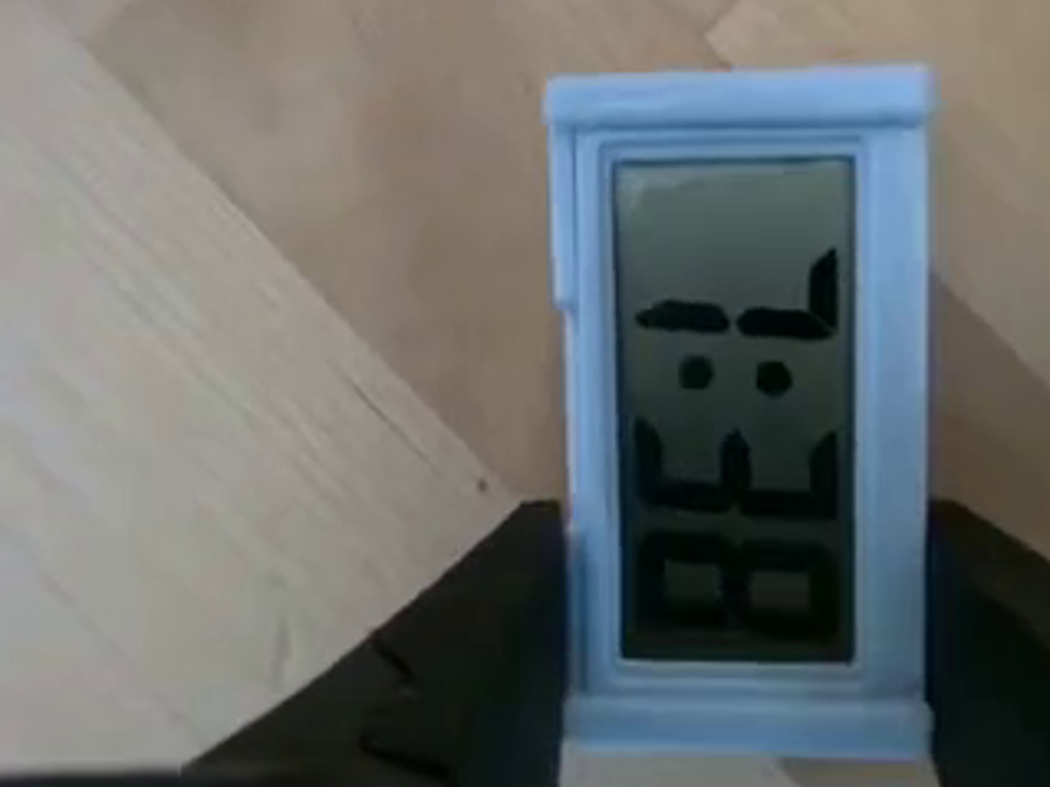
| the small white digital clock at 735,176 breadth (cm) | 3.0 |
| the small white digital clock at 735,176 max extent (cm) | 5.7 |
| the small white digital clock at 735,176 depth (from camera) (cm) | 8.8 |
